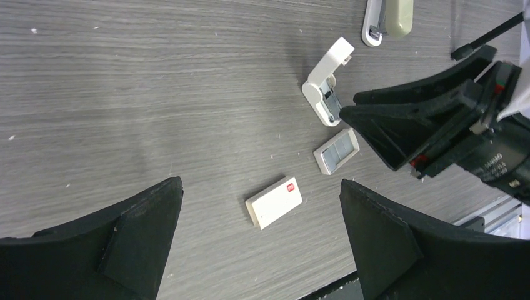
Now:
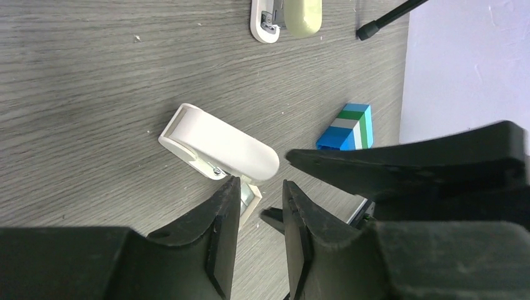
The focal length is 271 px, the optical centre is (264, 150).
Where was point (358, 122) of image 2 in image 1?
hidden
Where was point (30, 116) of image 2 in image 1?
[254, 56]
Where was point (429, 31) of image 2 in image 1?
out of view
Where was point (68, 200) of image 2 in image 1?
[257, 102]
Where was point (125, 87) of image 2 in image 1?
[291, 54]
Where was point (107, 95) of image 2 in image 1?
[283, 56]
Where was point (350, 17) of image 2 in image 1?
[445, 41]
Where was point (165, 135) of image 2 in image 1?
[307, 81]
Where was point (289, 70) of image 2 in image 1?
[387, 69]
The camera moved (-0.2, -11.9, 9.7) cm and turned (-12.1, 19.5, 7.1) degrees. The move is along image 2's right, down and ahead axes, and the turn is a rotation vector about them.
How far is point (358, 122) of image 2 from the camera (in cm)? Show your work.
Match in image 1: hidden, so can't triangulate
Depth ≈ 33.9 cm
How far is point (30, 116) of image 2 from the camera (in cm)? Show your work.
Match in image 1: (254, 56)
Lens distortion: small
Corrected for the turn = (254, 56) rotated by (12.1, -19.5, -7.1) degrees = (131, -18)
Disparity in y = -18 − 116 = -134 px
Pixels from centre = -18 − 150 = -168 px
Depth = (focal length × move down − pixels from centre × move ahead) / disparity = (271 × (-11.9) − (-168) × 9.7) / (-134) = (-3224.9 − (-1629.6)) / (-134) = -1595.3 / (-134) = 11.9 cm
